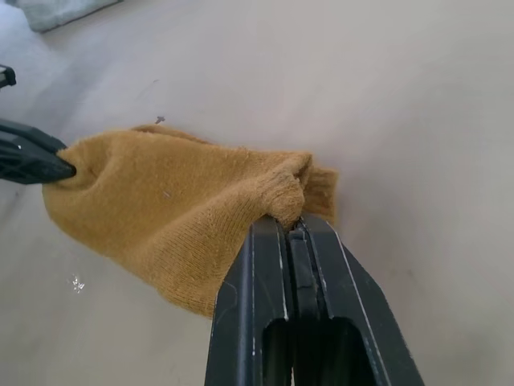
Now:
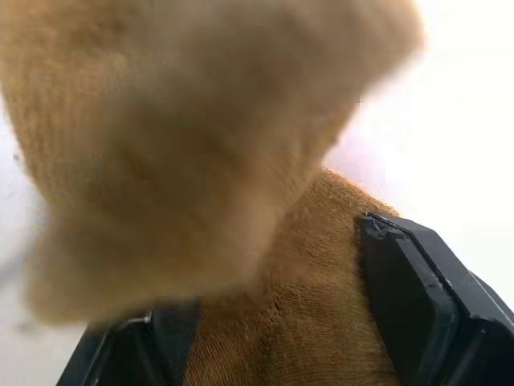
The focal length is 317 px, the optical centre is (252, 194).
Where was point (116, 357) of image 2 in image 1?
on the gripper
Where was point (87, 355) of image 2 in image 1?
on the gripper
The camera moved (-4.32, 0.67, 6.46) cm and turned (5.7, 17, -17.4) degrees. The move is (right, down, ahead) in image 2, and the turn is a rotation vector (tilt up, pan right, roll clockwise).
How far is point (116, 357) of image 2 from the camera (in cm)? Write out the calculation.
In image 1: it moves with the camera, so can't triangulate
Depth ≈ 5.8 cm
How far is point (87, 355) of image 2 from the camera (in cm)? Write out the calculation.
In image 1: it moves with the camera, so can't triangulate
Depth ≈ 5.8 cm
